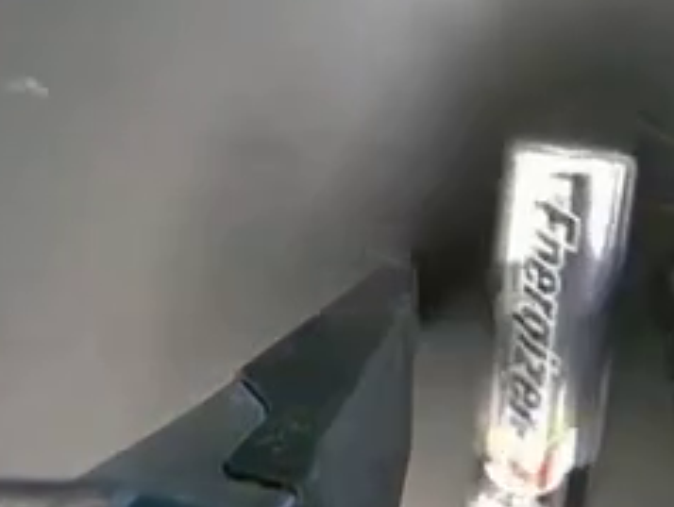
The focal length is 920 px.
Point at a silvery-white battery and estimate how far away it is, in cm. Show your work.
Pixel: (564, 191)
Opposite edges: (494, 354), (607, 367)
Size in pixels = sqrt((607 - 494)^2 + (367 - 354)^2) = 114 px
Physical size ≈ 1.2 cm
Distance = focal length * physical size / size in pixels = 920 * 1.2 / 114 = 9.7 cm
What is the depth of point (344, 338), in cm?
8.2
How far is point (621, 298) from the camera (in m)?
0.102
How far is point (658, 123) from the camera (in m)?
0.100
